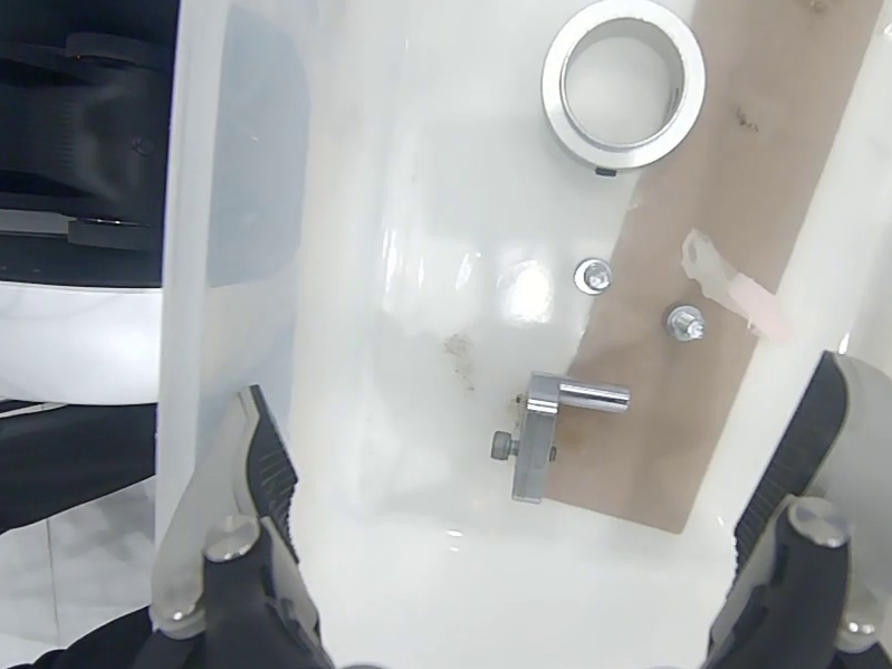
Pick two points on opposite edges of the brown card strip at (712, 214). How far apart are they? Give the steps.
Real size: about 5.7 cm
Edges: (638, 190), (794, 242)
Size in pixels = sqrt((794 - 638)^2 + (242 - 190)^2) = 164 px
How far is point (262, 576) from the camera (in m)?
0.078
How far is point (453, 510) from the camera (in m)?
0.208
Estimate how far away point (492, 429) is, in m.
0.201
